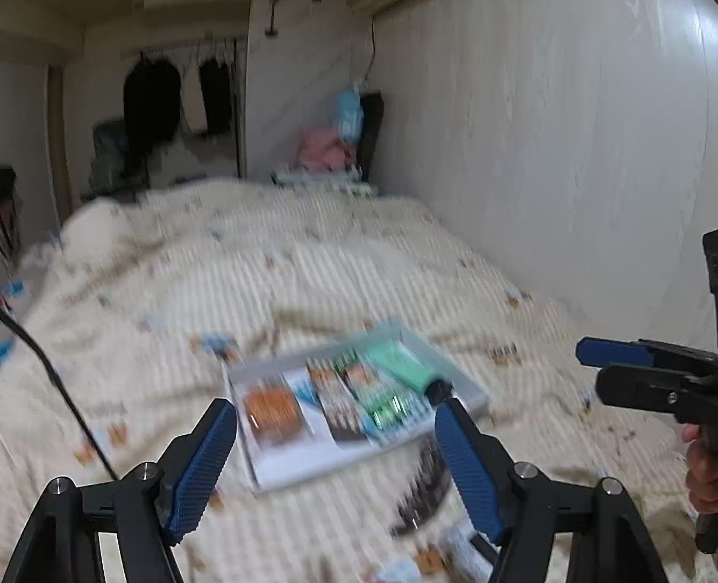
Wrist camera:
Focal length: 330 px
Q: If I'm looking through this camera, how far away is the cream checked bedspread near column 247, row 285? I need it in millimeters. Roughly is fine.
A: around 513 millimeters
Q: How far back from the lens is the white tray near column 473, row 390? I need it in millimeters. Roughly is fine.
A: around 355 millimeters
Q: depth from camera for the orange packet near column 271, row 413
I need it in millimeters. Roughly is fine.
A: around 319 millimeters
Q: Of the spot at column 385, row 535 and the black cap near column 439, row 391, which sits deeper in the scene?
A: the black cap near column 439, row 391
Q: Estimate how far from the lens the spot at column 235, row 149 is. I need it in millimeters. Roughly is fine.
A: around 2287 millimeters
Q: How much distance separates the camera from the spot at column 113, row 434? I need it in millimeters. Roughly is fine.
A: around 256 millimeters
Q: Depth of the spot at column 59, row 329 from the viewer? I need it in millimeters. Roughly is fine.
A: around 413 millimeters
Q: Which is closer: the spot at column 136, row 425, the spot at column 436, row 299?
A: the spot at column 136, row 425
